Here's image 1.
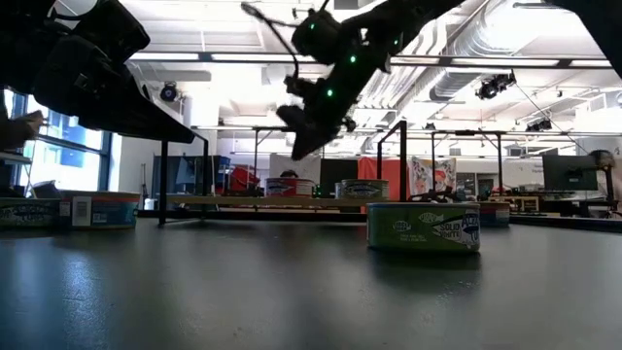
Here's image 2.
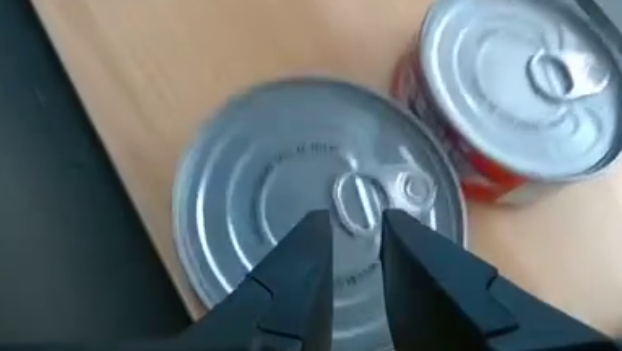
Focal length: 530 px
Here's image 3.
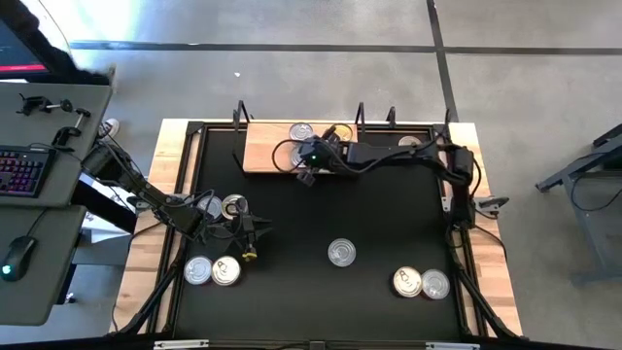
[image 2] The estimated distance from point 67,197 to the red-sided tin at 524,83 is 7.0 inches.
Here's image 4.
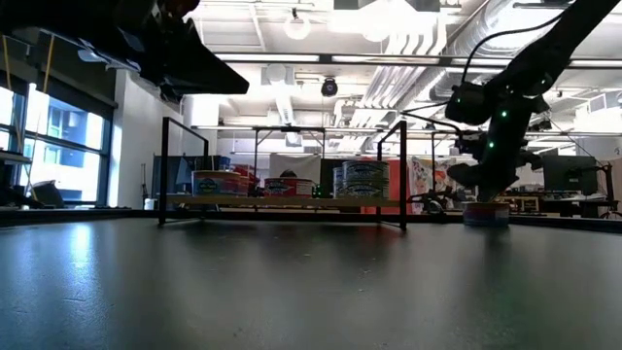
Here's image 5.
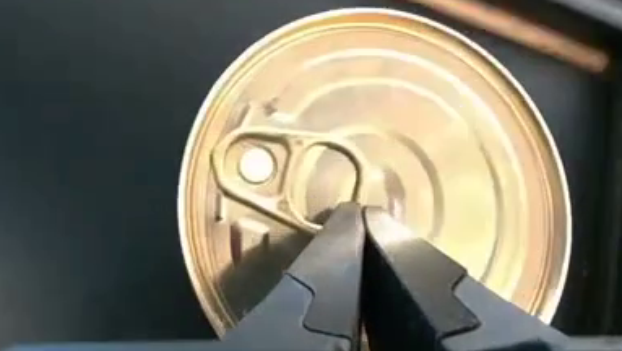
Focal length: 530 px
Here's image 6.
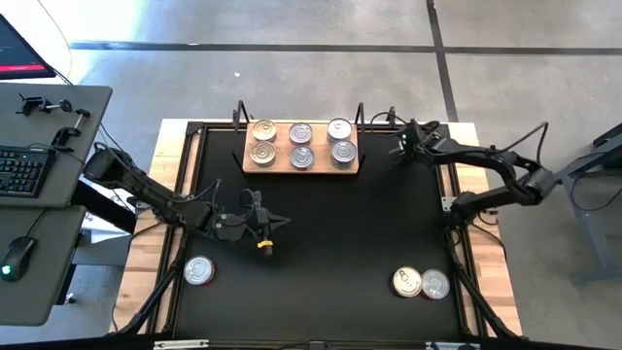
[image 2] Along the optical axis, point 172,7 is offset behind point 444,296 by 5.2 inches.
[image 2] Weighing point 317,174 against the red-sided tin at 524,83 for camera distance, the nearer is point 317,174.
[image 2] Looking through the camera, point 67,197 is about 8.3 inches away.
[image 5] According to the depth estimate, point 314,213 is 4.6 inches from the camera.
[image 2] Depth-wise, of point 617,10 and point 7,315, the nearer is point 7,315.
